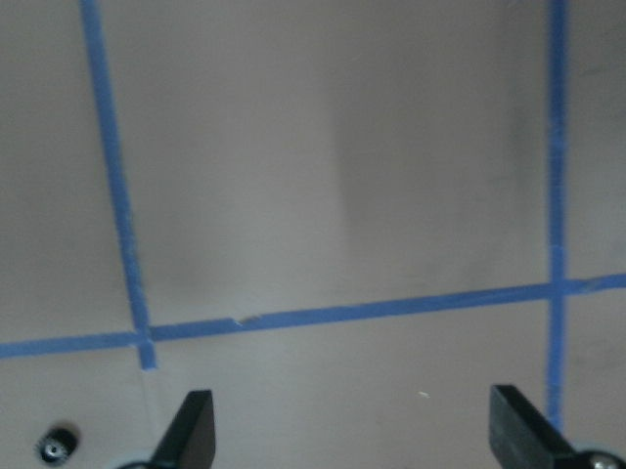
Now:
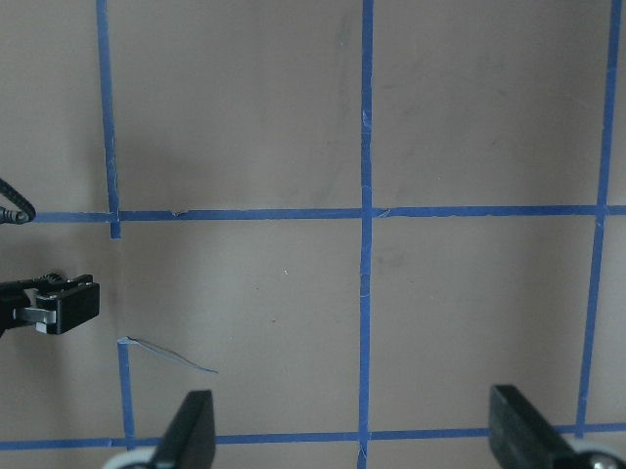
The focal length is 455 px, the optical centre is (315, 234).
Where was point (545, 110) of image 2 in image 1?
out of view
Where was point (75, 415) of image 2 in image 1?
out of view
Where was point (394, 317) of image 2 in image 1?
hidden
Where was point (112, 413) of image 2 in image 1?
out of view
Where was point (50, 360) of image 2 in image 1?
out of view
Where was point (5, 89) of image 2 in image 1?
out of view
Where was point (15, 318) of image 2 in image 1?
moved
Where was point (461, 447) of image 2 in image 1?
out of view
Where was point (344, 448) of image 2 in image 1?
out of view
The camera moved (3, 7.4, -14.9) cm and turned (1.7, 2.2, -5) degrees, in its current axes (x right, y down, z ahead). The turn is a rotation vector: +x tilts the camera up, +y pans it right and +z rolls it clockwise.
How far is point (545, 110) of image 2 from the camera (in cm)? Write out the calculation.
Same point in image 1: out of view, so can't triangulate
Depth: about 44.0 cm
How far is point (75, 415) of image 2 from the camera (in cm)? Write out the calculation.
Same point in image 1: out of view, so can't triangulate
Depth: about 47.1 cm
